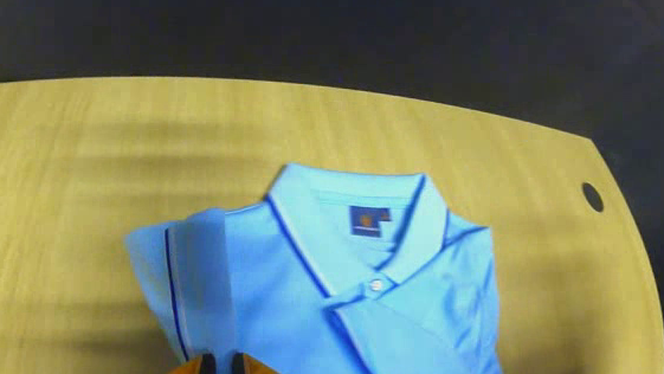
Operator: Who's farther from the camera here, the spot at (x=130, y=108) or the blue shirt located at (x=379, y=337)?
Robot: the spot at (x=130, y=108)
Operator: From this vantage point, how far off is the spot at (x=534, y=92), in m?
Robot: 0.454 m
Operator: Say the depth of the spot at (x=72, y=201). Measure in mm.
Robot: 259 mm
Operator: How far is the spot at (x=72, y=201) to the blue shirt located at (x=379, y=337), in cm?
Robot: 27.5 cm
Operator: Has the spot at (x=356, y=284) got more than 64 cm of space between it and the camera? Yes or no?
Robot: no
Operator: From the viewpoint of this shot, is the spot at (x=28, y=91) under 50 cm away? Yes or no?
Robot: yes
